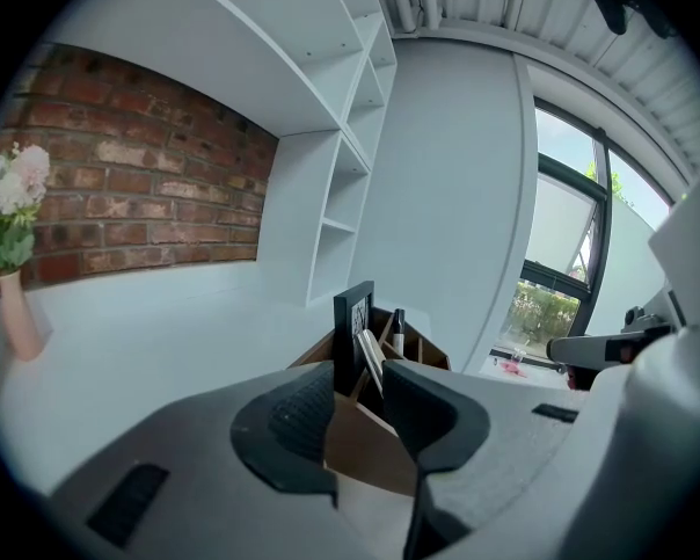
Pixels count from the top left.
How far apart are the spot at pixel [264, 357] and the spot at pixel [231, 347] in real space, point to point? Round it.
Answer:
around 6 cm
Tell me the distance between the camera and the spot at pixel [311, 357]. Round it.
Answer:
around 15 cm
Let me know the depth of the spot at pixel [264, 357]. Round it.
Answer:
around 27 cm
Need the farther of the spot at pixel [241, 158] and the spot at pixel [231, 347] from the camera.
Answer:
the spot at pixel [241, 158]
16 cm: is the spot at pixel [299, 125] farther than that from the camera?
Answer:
yes
